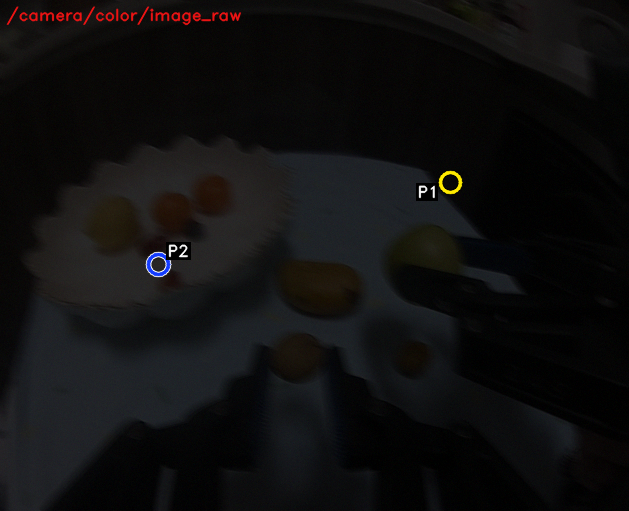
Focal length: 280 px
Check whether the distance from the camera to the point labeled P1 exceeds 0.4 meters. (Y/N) Y
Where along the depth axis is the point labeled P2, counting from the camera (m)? 0.250
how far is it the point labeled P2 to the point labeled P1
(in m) 0.770
